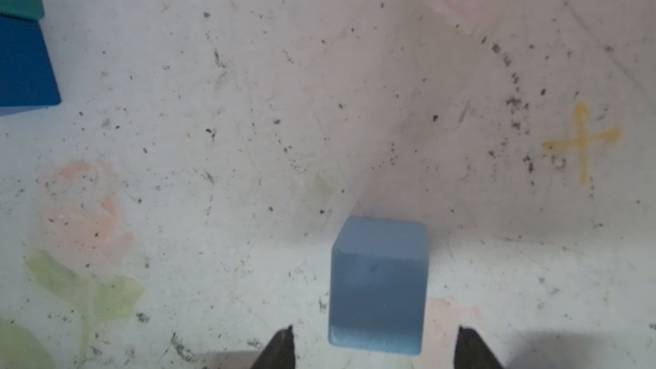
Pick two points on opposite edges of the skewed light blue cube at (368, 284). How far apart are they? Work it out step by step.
Physical size ≈ 2.9 cm
Edge pixels: (331, 281), (426, 289)
Size in pixels = √((426 - 331)² + (289 - 281)²) = 95 px
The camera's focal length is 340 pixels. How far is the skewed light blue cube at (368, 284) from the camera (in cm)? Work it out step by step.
Depth = focal length · physical size / size in pixels = 340 · 2.9 / 95 = 10.4 cm
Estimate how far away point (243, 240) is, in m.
0.14
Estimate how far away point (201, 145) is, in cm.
13.2
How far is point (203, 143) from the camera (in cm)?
13.1
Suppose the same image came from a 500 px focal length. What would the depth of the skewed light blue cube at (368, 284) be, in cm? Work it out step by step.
Depth = focal length · physical size / size in pixels = 500 · 2.9 / 95 = 15.3 cm
